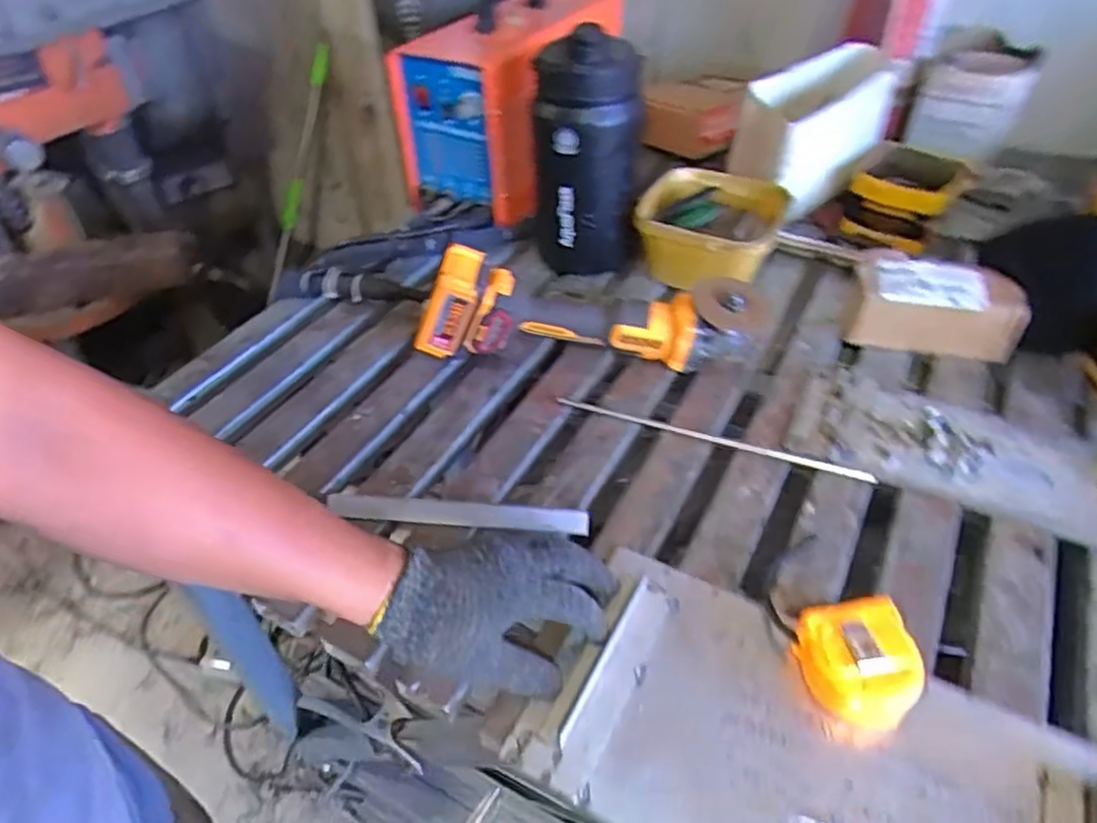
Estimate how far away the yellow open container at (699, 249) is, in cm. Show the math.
Edge pixels: (634, 221), (784, 221)
Physical size ≈ 18.9 cm
Size in the image = 784 - 634 = 150 px
Focal length ≈ 700 px
Depth = focal length * physical size / size in the image = 700 * 18.9 / 150 = 88.2 cm
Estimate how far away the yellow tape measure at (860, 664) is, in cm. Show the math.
Edge pixels: (866, 596), (866, 732)
Physical size ≈ 9.8 cm
Size in the image = 732 - 596 = 136 px
Depth = focal length * physical size / size in the image = 700 * 9.8 / 136 = 50.4 cm
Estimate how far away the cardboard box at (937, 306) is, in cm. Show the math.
Edge pixels: (851, 295), (1027, 326)
Physical size ≈ 19.6 cm
Size in the image = sqrt((1027 - 851)^2 + (326 - 295)^2) = 179 px
Depth = focal length * physical size / size in the image = 700 * 19.6 / 179 = 76.6 cm
